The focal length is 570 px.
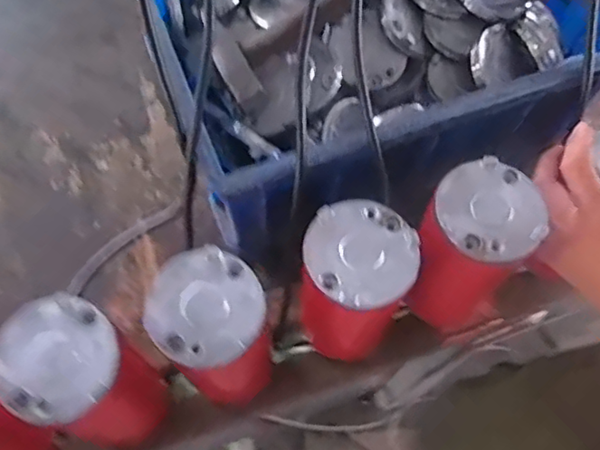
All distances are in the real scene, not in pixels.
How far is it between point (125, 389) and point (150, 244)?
161 mm

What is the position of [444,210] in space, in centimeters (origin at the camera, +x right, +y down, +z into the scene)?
(10.0, -1.0, 39.7)

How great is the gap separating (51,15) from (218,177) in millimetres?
408

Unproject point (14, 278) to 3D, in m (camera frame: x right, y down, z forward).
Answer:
(-0.278, 0.052, 0.553)

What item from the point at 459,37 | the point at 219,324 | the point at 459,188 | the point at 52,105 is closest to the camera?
the point at 219,324

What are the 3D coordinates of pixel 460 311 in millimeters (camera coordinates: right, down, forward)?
(148, 80, 534)

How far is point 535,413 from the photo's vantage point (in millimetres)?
549

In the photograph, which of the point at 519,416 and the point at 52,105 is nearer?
the point at 519,416

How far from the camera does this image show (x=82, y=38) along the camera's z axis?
2.210 feet

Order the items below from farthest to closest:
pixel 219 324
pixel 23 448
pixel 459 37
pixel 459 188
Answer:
pixel 459 37, pixel 23 448, pixel 459 188, pixel 219 324

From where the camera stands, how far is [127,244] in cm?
55.8

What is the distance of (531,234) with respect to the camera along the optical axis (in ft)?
1.284

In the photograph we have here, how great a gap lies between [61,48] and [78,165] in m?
0.165

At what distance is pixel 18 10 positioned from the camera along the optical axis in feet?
2.257

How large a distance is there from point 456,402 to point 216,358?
11.50 inches

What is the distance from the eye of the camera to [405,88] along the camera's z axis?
1.820 feet

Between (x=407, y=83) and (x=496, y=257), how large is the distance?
23.4cm

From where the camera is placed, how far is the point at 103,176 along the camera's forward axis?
0.600 metres

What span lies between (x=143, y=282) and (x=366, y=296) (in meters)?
0.272

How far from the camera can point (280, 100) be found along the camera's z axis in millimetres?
513

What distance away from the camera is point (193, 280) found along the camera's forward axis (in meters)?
0.378

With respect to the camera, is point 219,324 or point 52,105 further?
point 52,105
